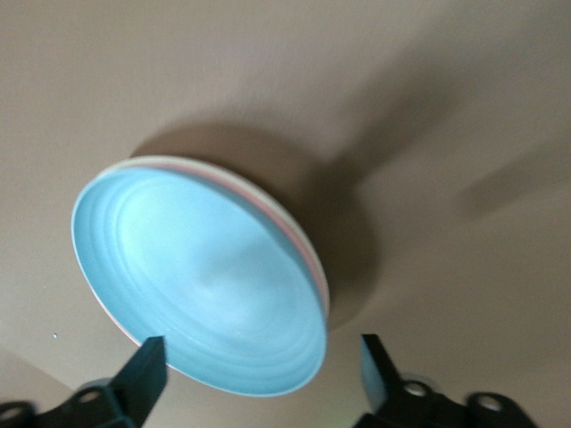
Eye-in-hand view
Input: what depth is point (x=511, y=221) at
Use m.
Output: 0.198
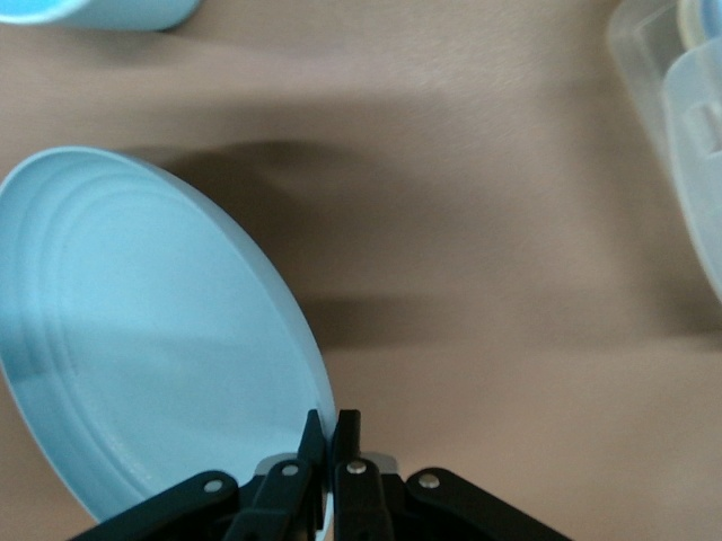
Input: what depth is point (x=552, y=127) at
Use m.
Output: 0.206
